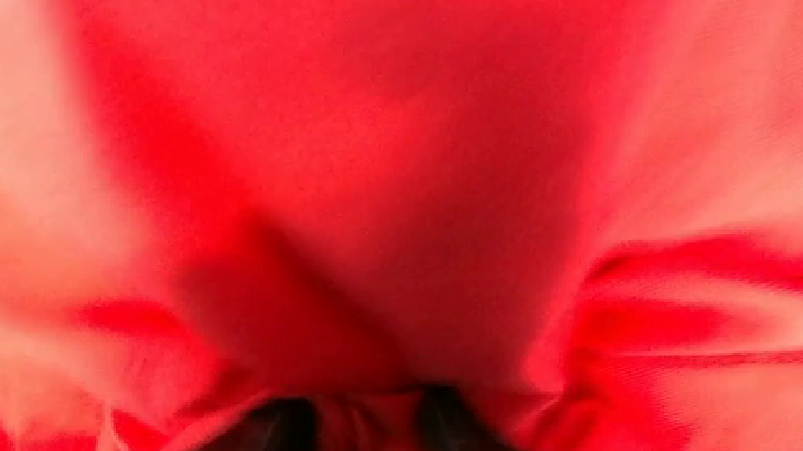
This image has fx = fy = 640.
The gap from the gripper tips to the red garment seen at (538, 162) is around 0.068 metres.
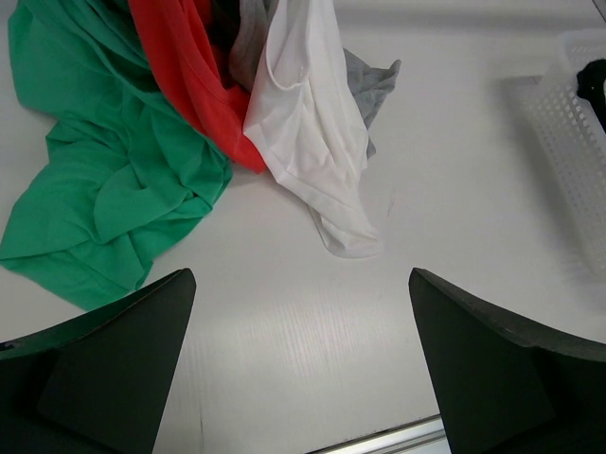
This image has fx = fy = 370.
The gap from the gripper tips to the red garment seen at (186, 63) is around 0.166 metres.
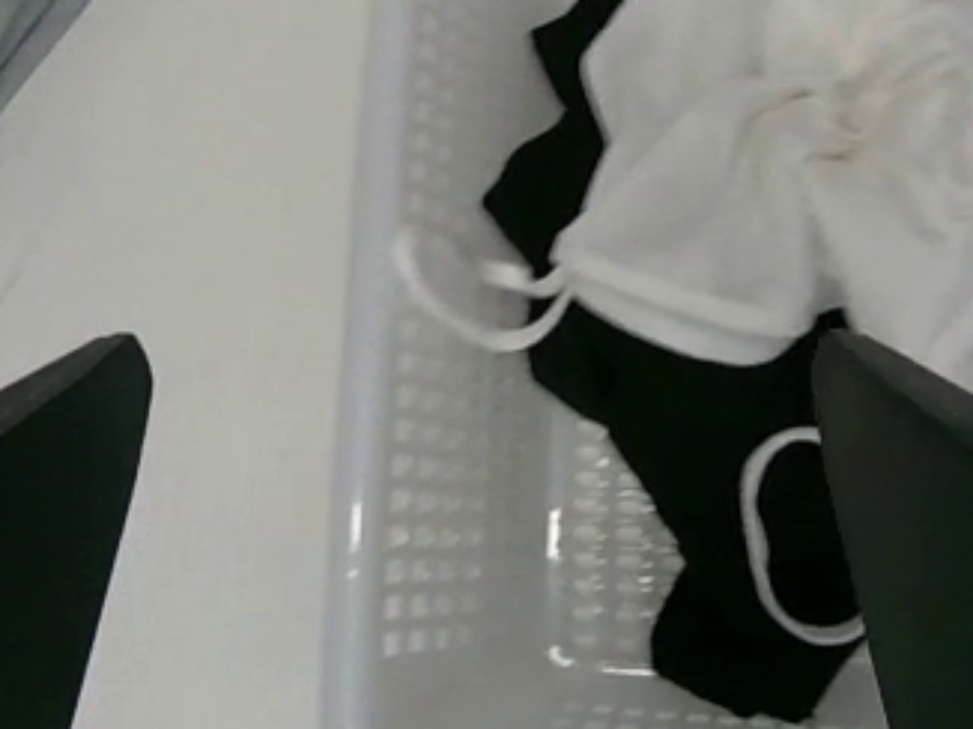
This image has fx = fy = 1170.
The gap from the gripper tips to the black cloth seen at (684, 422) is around 0.219 metres.
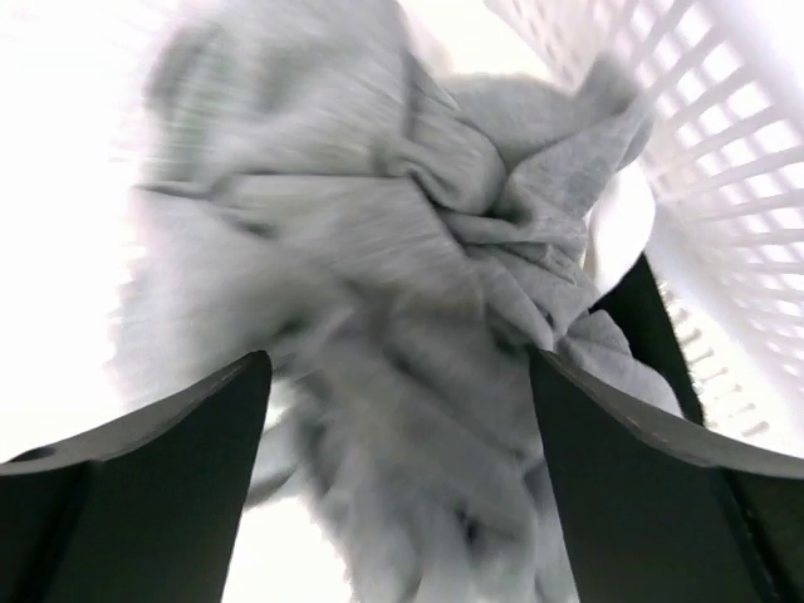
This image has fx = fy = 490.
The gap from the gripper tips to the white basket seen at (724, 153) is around 0.109 metres.
